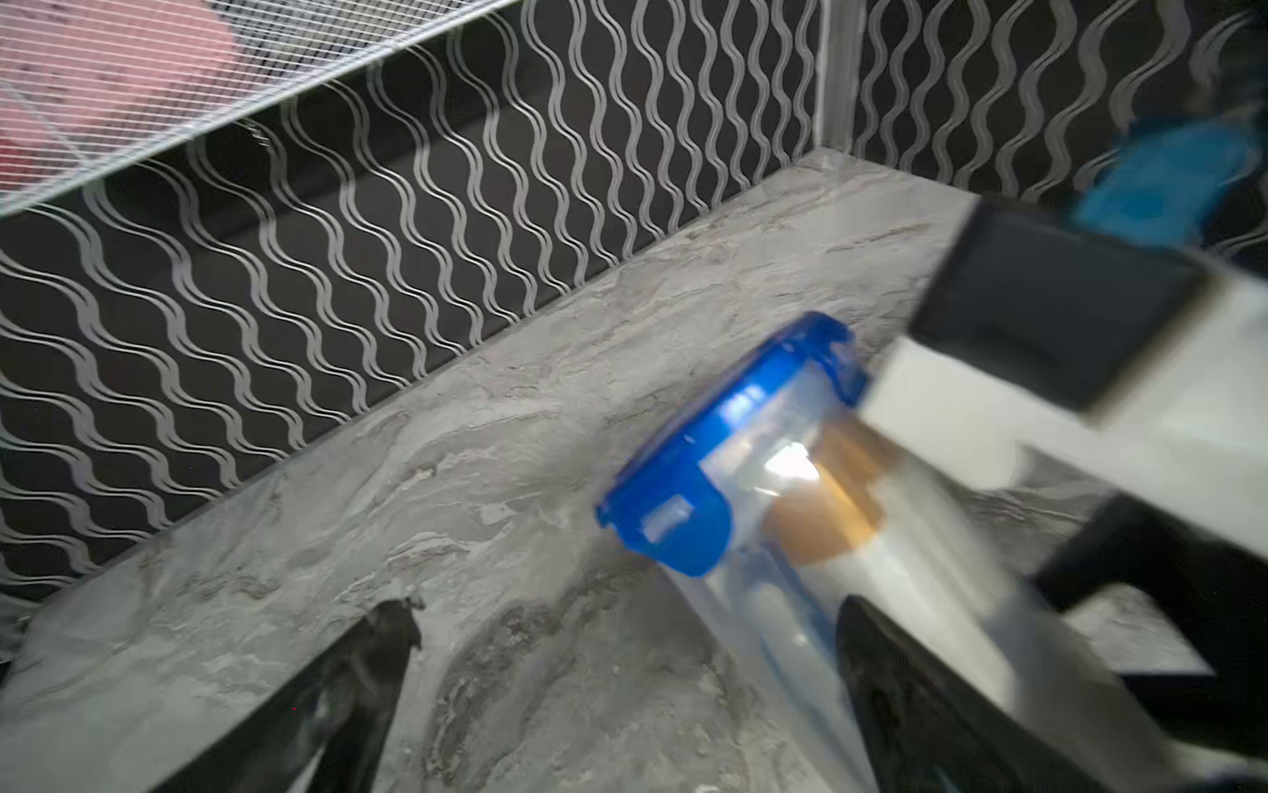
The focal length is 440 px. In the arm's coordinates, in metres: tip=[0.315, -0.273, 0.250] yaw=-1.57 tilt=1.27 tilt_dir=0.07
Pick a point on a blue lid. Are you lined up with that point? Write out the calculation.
Blue lid: at (666, 510)
Spot straight below the gripper: (711, 772)
Error right in the picture ≈ 0.011 m, ignoring height (the point only appears left of the landing spot because of the viewpoint)
Error up in the picture ≈ 0.022 m
Picture right, in the arm's axes = (cos(yaw), sin(yaw)) = (cos(-1.57), sin(-1.57)) = (0.001, -1.000)
Picture up, in the arm's axes = (-sin(yaw), cos(yaw)) = (1.000, 0.001)
Move = error right * picture right + error up * picture up = 0.011 * (0.001, -1.000) + 0.022 * (1.000, 0.001) = (0.022, -0.011) m
Target = tip + move = (0.315, -0.273) + (0.022, -0.011) = (0.337, -0.284) m
Length of the move = sqrt(0.022^2 + (-0.011)^2) = 0.025 m
Lined up (within 0.02 m)? 0.025 >= 0.02, so no
